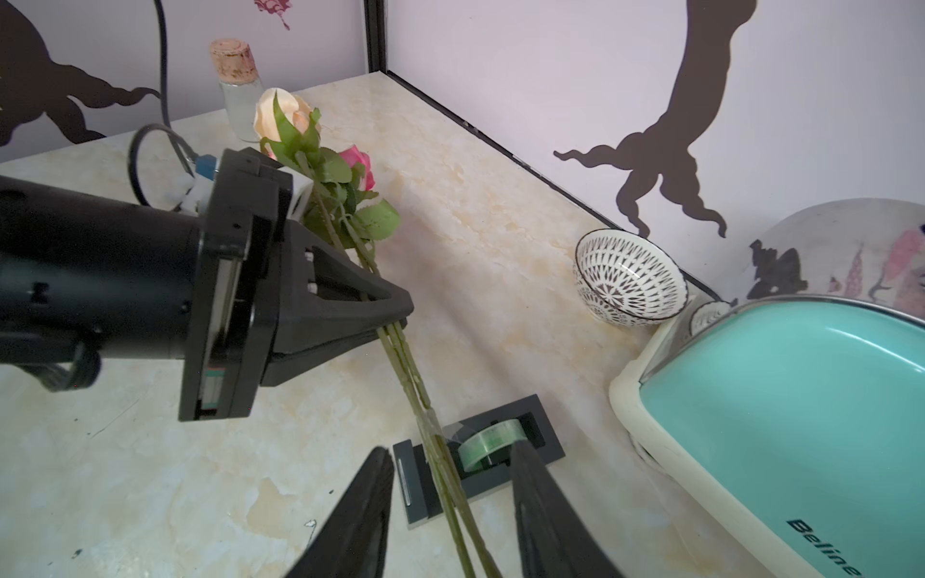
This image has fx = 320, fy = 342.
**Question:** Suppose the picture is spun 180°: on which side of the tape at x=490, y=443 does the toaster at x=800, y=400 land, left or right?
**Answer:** left

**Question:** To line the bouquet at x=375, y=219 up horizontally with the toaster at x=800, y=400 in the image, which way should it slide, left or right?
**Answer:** right

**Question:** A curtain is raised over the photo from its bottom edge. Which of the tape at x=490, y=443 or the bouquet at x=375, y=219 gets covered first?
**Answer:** the tape

